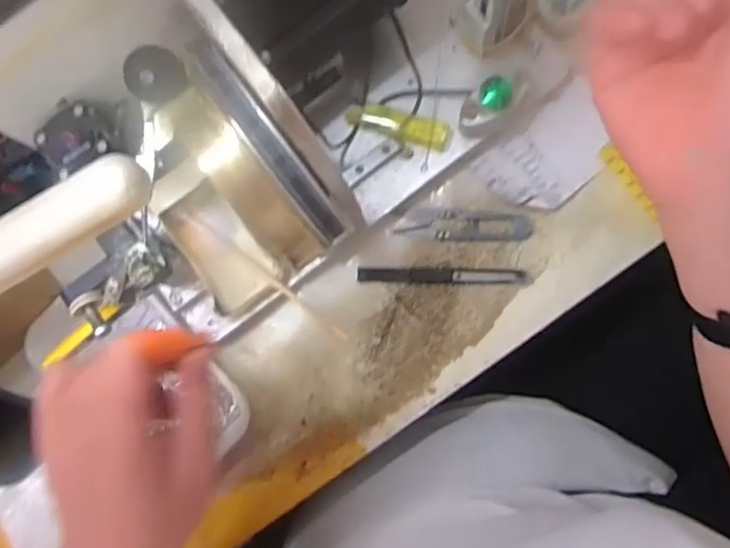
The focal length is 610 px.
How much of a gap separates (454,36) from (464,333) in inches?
8.83

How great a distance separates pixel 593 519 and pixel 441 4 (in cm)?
36.5

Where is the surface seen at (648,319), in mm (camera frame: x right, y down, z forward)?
(244, 39, 528)

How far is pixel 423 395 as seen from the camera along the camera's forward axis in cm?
45.9

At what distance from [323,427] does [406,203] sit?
179 mm

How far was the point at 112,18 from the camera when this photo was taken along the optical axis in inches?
13.72

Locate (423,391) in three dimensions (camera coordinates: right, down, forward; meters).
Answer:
(0.043, 0.088, 0.459)

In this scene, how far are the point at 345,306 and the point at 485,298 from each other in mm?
105

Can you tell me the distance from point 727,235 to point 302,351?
0.293 meters

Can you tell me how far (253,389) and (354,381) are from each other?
7.8 centimetres

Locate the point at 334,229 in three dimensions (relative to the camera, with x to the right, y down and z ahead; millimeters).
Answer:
(-16, -23, 316)

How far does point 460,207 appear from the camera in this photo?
18.41 inches

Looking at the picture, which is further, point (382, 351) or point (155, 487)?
point (382, 351)

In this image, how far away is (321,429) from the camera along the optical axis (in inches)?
18.27

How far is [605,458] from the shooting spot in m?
0.481

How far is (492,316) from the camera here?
457 mm

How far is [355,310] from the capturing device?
46.7cm

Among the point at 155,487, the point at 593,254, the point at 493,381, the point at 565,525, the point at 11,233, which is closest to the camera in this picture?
the point at 11,233

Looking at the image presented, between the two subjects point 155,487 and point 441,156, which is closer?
point 155,487

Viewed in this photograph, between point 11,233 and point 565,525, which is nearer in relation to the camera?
point 11,233

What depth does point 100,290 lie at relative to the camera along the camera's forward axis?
0.361m

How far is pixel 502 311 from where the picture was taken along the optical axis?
1.496 ft

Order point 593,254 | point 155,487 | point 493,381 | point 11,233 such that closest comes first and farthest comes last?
point 11,233 < point 155,487 < point 593,254 < point 493,381
